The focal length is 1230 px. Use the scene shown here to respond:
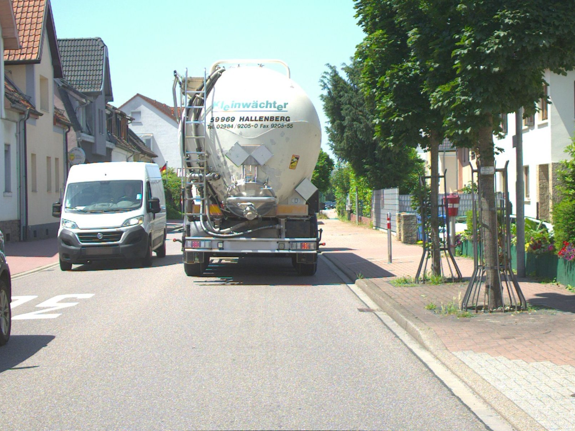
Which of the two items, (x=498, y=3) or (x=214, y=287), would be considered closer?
(x=498, y=3)

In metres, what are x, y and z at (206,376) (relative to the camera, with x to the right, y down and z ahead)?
(-0.68, 1.35, 10.39)

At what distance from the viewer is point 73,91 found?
180 feet

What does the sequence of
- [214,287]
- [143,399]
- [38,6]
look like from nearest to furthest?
[143,399] < [214,287] < [38,6]

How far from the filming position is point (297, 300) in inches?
711

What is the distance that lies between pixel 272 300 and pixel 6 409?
940cm

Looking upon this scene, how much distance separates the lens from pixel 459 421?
27.1 feet

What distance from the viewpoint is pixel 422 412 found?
28.3 feet

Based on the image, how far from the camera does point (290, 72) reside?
20976 millimetres

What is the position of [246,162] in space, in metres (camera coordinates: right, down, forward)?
(-0.68, -0.88, 20.49)

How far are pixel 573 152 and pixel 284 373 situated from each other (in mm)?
33301

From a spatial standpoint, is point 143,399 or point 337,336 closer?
point 143,399

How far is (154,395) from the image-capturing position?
931 centimetres

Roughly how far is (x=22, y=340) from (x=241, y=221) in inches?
337

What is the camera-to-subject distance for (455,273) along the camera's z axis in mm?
22227

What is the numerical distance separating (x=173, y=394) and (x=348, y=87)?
1740 inches

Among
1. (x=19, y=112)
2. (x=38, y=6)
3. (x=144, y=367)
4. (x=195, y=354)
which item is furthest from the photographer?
(x=38, y=6)

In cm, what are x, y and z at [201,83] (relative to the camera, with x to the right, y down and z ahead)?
(-149, -226, 2126)

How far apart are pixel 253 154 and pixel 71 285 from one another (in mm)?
4177

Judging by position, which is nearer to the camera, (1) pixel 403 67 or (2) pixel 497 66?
(2) pixel 497 66

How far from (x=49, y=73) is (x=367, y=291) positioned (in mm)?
27805

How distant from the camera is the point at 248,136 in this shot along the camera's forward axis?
20.6 metres

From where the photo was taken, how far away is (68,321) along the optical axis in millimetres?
15217
